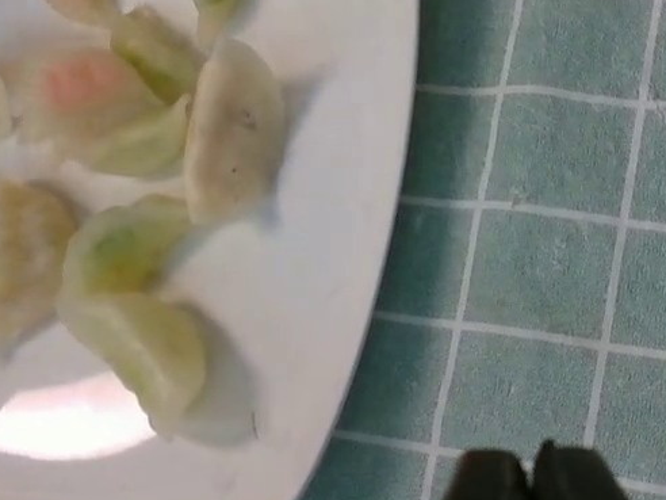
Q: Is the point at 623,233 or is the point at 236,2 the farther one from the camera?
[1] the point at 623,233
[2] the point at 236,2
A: [2]
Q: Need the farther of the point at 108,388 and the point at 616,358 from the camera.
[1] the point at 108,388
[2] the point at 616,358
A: [1]
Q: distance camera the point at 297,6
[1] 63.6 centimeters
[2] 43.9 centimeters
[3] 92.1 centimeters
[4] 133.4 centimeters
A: [2]
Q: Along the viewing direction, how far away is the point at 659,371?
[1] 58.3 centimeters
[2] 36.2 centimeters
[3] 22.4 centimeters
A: [2]
